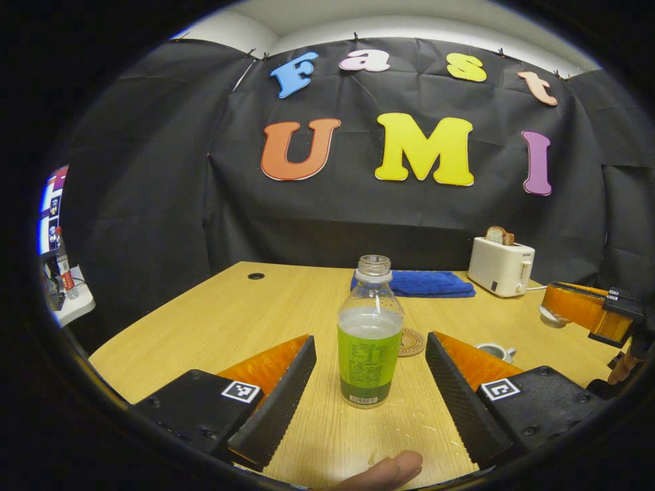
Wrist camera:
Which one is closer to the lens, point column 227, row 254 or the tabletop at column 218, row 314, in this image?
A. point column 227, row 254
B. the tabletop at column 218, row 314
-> B. the tabletop at column 218, row 314
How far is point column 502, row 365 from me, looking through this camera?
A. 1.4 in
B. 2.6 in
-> B. 2.6 in
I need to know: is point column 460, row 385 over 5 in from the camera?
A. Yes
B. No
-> B. No
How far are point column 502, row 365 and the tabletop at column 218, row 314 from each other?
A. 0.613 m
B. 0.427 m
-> B. 0.427 m
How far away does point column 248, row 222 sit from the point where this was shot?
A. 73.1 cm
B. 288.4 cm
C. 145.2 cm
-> A. 73.1 cm
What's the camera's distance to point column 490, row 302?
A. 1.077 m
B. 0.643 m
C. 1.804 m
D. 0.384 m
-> D. 0.384 m
